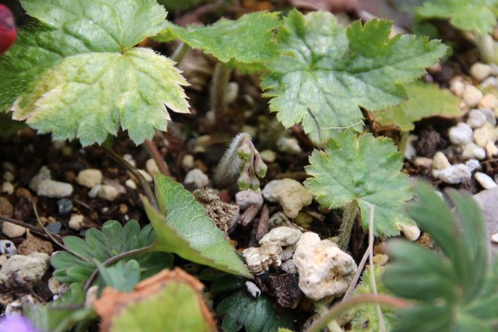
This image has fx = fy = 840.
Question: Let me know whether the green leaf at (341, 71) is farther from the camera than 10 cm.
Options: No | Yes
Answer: Yes

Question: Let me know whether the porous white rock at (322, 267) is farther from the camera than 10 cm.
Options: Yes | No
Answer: Yes

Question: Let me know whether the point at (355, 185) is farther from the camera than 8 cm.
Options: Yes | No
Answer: Yes

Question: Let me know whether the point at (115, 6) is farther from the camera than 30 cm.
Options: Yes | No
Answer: No

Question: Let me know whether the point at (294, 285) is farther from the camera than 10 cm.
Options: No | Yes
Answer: Yes

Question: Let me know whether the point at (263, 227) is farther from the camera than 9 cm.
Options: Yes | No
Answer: Yes

